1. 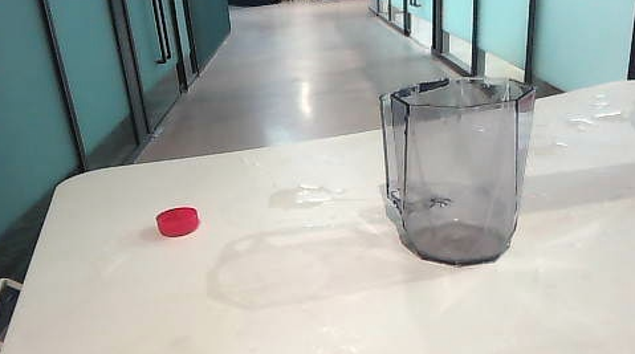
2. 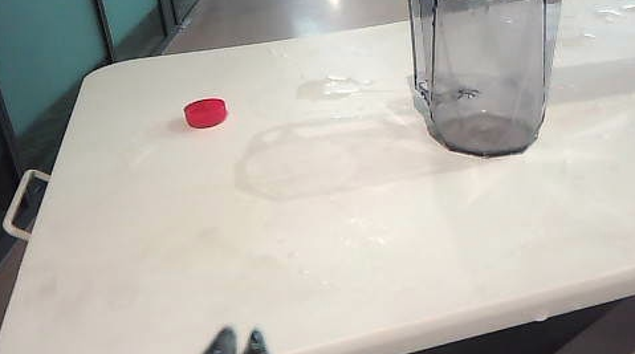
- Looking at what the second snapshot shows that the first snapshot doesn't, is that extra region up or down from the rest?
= down
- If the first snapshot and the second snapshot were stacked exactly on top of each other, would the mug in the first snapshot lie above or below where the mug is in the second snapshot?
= below
